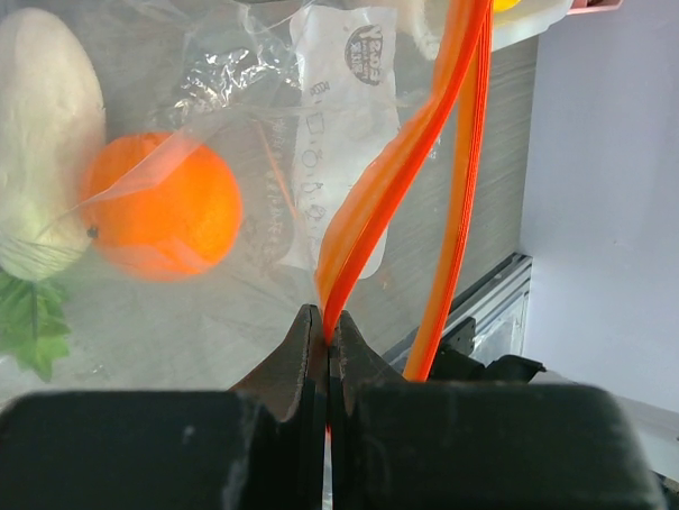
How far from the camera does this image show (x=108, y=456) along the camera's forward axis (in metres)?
0.031

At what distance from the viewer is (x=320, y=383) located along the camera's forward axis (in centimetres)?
8.6

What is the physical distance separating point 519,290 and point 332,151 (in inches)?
23.12

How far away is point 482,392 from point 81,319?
311 mm

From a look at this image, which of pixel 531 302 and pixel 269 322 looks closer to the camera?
pixel 269 322

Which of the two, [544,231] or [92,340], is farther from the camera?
[544,231]

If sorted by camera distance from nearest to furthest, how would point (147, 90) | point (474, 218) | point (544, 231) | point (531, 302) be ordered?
1. point (147, 90)
2. point (474, 218)
3. point (544, 231)
4. point (531, 302)

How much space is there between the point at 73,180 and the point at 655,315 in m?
0.807

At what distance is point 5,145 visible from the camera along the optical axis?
0.225m

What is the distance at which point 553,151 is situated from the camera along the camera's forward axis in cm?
70.9

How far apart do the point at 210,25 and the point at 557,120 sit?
0.584 metres

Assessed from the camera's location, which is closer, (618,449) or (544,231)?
(618,449)

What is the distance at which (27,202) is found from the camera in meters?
0.237

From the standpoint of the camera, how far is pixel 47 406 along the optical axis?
0.033 meters

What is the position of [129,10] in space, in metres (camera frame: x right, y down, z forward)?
(-0.125, -0.145, 0.259)

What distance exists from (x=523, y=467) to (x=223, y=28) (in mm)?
330

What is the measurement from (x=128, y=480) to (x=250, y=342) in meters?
0.365

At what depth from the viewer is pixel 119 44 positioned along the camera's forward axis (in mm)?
260

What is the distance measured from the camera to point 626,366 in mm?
766

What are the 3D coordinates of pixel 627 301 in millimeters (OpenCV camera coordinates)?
(476, 77, 723)

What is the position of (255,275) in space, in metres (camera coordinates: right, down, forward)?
(-0.069, 0.017, 0.361)

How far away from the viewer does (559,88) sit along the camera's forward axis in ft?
2.189

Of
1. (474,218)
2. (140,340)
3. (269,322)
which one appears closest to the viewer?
(140,340)
